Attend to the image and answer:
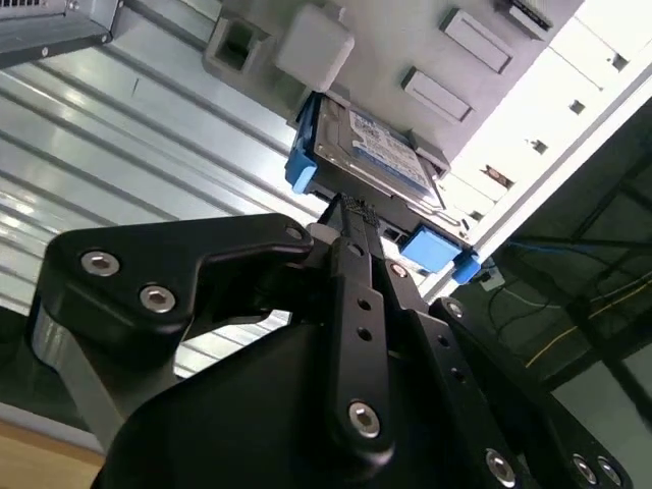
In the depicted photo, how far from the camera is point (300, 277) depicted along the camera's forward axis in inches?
4.24

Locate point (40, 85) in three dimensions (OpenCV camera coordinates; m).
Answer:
(-0.236, -0.131, 0.332)

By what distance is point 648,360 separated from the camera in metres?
1.538

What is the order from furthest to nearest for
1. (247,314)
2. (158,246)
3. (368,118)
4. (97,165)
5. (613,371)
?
(613,371)
(97,165)
(368,118)
(247,314)
(158,246)

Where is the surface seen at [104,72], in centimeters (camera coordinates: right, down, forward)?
(-17.8, -13.8, 32.5)

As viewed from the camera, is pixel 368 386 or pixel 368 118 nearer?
pixel 368 386

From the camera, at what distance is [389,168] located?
23.2cm

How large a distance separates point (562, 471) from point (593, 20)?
0.338 m

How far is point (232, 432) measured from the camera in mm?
60

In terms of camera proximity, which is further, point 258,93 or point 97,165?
point 97,165

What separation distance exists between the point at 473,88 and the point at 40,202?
16.16 inches

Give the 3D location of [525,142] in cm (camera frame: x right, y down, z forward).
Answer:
(17.4, -8.7, 34.8)

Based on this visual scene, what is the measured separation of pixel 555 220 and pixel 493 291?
335 mm

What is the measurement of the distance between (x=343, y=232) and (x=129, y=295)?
81mm

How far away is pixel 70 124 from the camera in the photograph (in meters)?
0.349

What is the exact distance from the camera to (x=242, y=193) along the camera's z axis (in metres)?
0.382

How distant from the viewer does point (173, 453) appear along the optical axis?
0.176 feet

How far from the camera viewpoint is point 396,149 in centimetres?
27.5

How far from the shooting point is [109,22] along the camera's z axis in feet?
0.972

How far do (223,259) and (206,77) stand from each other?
28.2cm

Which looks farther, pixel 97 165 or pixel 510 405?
pixel 97 165

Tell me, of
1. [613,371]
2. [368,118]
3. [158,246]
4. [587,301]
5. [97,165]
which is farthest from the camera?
[613,371]

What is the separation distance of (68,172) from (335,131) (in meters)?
0.284
